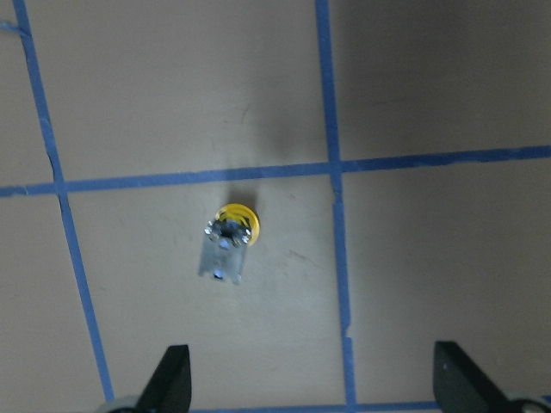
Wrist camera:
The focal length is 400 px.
Prompt: How far from the camera would you say pixel (474, 144) is (cm)? Leave out the unit.
Response: 32.4

Prompt: pixel (68, 390) further from lens than pixel (218, 120)
Response: yes

Prompt: Now find how far pixel (34, 225) is from pixel (68, 390). Measure in cm. Leave out the unit.
Response: 17.6

Prompt: distance camera pixel (34, 225)
Measure in cm. Leave out the unit.
Response: 36.1

Prompt: Find the distance between pixel (466, 292) and the camera. Measure in cm. Leave out the unit.
Response: 35.8

Prompt: For the log: distance between pixel (466, 292) and pixel (127, 111) (cm)? Leave out the unit.
Response: 33.3

Prompt: Distance of pixel (333, 349) from the lens (cm)? Leave out the unit.
Response: 38.0

Prompt: What distance separates pixel (218, 120) from pixel (333, 349) (cm)? Leave out the unit.
Response: 23.7

